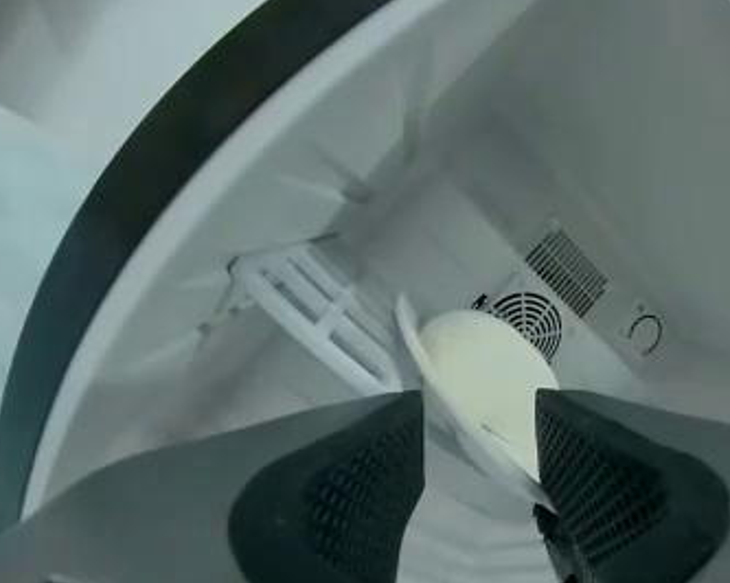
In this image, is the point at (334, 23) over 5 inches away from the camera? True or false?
False
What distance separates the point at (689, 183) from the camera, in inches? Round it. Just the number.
5
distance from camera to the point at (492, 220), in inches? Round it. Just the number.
10
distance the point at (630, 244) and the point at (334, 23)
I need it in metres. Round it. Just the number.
0.29
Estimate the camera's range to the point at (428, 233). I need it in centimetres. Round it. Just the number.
27
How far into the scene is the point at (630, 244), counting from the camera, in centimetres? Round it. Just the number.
23
